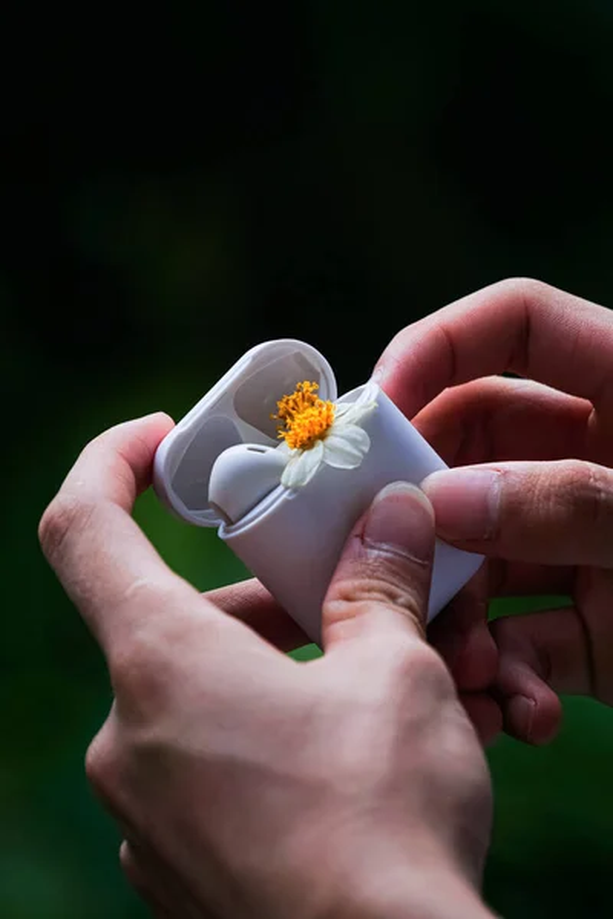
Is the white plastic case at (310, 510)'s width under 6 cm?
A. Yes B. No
A

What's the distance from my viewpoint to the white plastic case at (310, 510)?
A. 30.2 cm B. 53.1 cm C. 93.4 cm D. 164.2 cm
A

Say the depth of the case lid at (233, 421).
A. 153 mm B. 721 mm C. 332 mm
C

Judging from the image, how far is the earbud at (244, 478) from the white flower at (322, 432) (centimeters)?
1.9 cm.

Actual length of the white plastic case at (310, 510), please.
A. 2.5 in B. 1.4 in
A

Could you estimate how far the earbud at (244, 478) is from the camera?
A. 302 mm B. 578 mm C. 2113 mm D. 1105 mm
A

